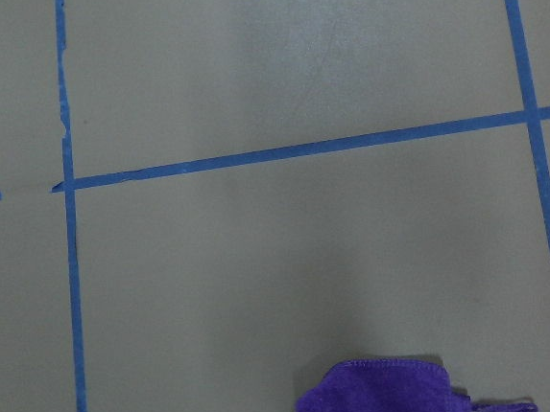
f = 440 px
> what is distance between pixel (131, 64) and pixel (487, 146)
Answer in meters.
~0.318 meters
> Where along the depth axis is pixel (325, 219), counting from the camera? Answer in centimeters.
~36.9 centimeters
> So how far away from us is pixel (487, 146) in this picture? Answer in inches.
~13.8 inches
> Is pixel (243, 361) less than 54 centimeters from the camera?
yes
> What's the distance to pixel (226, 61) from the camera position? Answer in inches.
~15.6 inches
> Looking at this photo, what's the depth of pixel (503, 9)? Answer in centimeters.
~35.7 centimeters
